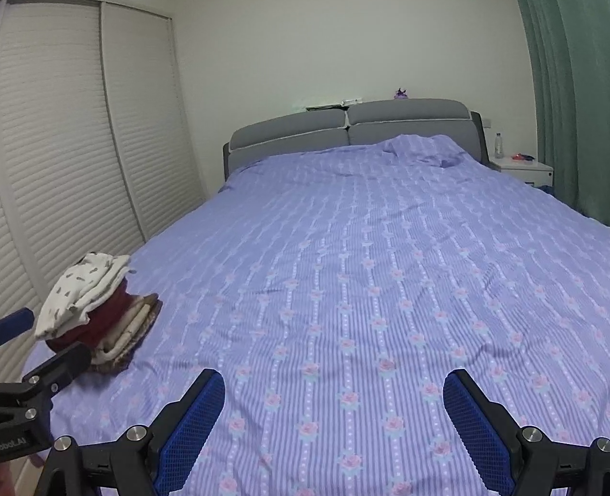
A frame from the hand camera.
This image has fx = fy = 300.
What depth would a depth sensor at the camera report for the purple bed at 377,291? 49.2 cm
Which is the more distant of the white bedside table at 525,166 and the spot at pixel 409,228? the white bedside table at 525,166
How far away from the viewer does the grey headboard at 349,134 sit? 187.4 cm
What is the distance between the purple bed at 377,291 and the white bedside table at 525,166, measured point to point? 199.4 cm
distance from the spot at pixel 443,93 to the grey headboard at 349,134? 82.1 cm
depth from camera for the spot at pixel 360,450 25.9 cm
Estimate the distance that separates the spot at pixel 333,137 and the spot at pixel 224,465. 191.7 cm
